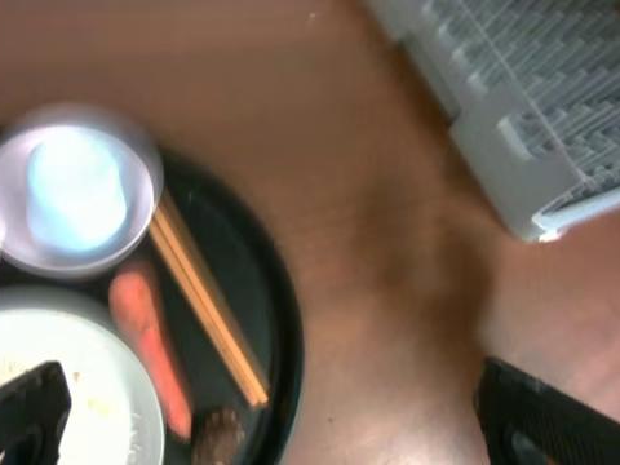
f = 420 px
estimated depth of the spot at (593,114) (centimeters): 56.4
depth order the spot at (305,227) vs the spot at (224,337) - farther: spot at (305,227)
lens-to-spot at (567,417) distance (centimeters): 7.0
the spot at (319,147) camera distance (centimeters): 48.5
the spot at (310,114) z distance from camera (centimeters): 50.2
the spot at (367,260) depth estimate (centimeters): 44.3
